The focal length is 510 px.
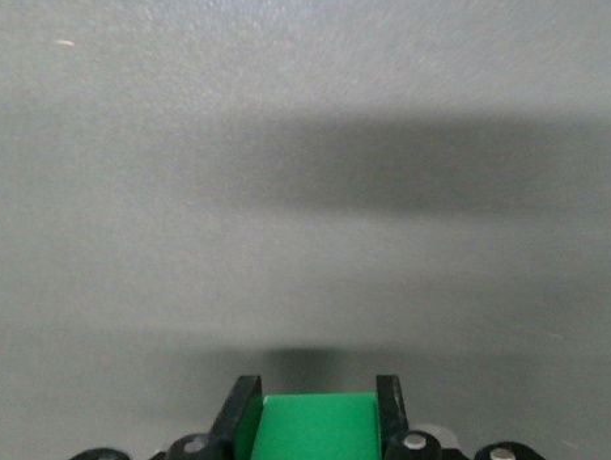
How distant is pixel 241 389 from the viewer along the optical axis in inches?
5.97

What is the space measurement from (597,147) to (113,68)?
144mm

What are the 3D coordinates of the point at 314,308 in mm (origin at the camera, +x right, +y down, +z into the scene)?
(3, 26, 168)

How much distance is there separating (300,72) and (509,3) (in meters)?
0.061

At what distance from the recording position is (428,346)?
0.551 ft

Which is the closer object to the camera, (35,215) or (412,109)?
(412,109)

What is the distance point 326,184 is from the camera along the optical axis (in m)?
0.156

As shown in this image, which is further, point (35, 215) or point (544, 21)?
point (35, 215)

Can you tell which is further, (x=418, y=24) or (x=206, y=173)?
(x=206, y=173)

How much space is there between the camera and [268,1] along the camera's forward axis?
0.466 ft

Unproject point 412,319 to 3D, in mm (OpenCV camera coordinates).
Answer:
(36, 30, 166)

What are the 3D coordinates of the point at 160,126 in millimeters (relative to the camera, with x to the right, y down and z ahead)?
(-43, -31, 157)

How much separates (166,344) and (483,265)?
11.0 cm

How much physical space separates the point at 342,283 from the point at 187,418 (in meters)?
0.078

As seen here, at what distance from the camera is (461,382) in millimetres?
170

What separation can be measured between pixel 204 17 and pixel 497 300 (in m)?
0.124

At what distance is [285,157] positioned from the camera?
155mm

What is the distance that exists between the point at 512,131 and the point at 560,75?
0.066 feet

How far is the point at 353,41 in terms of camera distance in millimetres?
142

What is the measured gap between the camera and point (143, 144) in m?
0.159

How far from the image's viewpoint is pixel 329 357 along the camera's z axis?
17.4 cm
